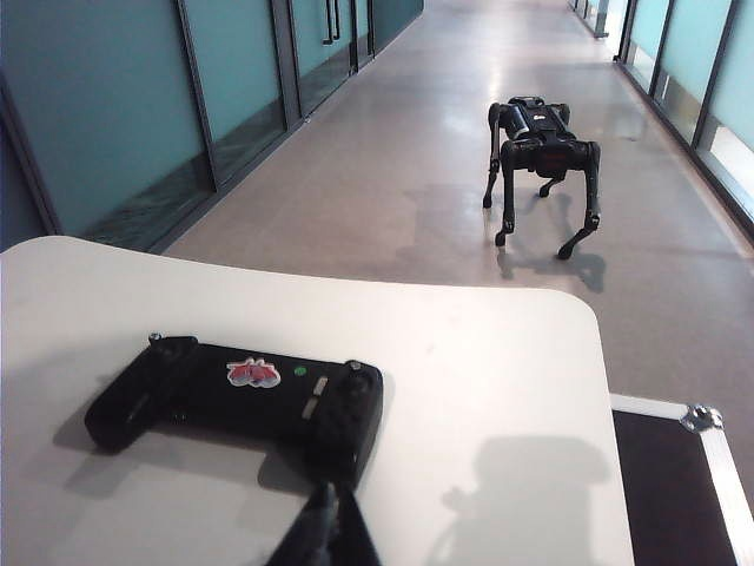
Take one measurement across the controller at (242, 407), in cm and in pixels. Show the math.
Real size ≈ 21.7 cm
Edge pixels: (107, 387), (376, 427)
Apparent size = √((376 - 107)² + (427 - 387)²) = 272 px
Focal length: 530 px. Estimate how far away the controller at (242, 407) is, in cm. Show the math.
Distance from the camera = focal length · real size / apparent size = 530 · 21.7 / 272 = 42.3 cm
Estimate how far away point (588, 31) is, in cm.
557.8
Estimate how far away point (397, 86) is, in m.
4.136
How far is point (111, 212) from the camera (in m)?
1.808
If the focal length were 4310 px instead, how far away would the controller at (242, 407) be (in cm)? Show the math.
Distance from the camera = focal length · real size / apparent size = 4310 · 21.7 / 272 = 343.8 cm
